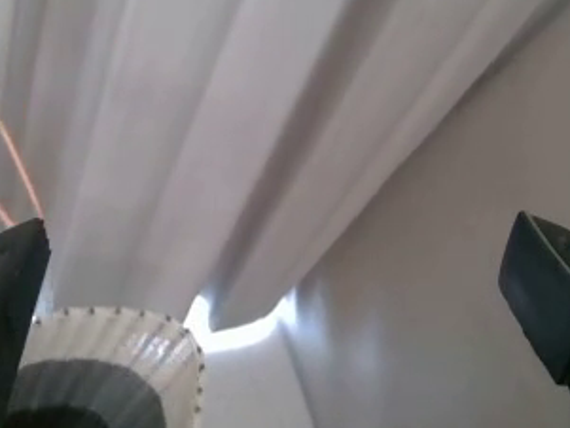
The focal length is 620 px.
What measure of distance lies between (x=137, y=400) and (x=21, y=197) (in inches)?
15.52

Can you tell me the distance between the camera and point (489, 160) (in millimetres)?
1214

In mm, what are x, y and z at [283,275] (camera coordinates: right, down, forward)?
(-8, 144, 1428)

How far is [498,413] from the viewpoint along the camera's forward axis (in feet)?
3.71

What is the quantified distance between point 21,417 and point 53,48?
24.42 inches

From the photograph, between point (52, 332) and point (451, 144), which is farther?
point (451, 144)

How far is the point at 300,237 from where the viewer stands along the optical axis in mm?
1337

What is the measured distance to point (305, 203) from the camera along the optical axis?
1.25 m

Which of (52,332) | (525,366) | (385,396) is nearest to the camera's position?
(52,332)

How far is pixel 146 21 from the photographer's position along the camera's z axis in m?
0.82

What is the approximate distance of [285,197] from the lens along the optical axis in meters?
1.21

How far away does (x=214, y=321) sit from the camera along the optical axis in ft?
4.86

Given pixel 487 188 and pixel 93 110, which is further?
pixel 487 188

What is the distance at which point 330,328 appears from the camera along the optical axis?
1504 mm

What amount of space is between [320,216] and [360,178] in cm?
11.8

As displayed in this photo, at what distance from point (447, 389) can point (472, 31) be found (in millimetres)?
673

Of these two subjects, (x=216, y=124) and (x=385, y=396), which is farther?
(x=385, y=396)

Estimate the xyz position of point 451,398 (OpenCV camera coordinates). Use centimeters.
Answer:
(32.6, 36.5, 121.8)

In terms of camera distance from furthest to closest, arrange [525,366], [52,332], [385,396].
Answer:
[385,396], [525,366], [52,332]

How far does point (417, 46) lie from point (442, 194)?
351 mm

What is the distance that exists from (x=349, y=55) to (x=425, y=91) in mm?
194

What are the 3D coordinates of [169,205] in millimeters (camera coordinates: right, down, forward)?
(-211, -16, 1092)

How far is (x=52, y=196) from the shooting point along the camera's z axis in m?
1.00
